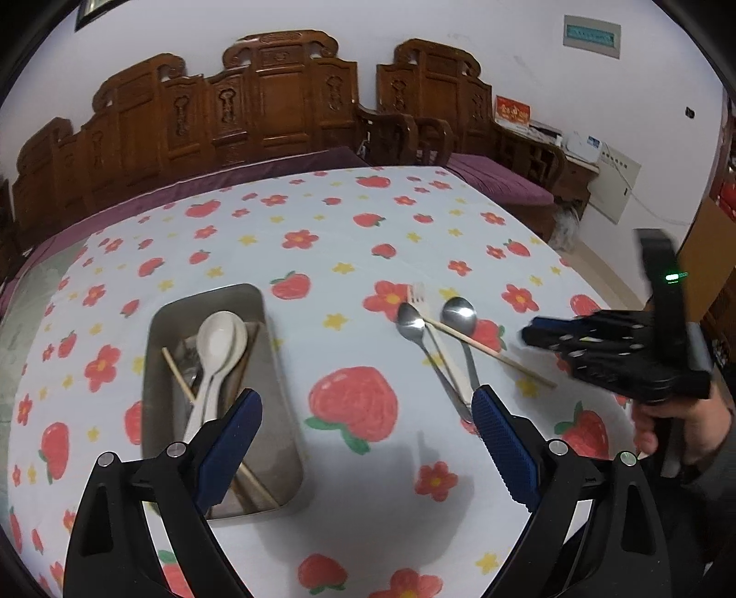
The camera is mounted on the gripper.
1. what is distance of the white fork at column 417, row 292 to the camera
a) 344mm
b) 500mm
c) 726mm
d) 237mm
a
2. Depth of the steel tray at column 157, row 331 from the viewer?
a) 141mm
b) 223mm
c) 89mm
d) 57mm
b
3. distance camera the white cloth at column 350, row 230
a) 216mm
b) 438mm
b
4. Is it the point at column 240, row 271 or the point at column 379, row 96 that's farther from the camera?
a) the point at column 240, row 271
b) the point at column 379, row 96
b
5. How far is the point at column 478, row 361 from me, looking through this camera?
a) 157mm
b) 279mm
b
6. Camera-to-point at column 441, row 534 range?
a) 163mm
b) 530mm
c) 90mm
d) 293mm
a
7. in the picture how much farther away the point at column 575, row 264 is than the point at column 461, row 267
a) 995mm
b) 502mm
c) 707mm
a
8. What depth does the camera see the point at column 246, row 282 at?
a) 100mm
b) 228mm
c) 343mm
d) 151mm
c
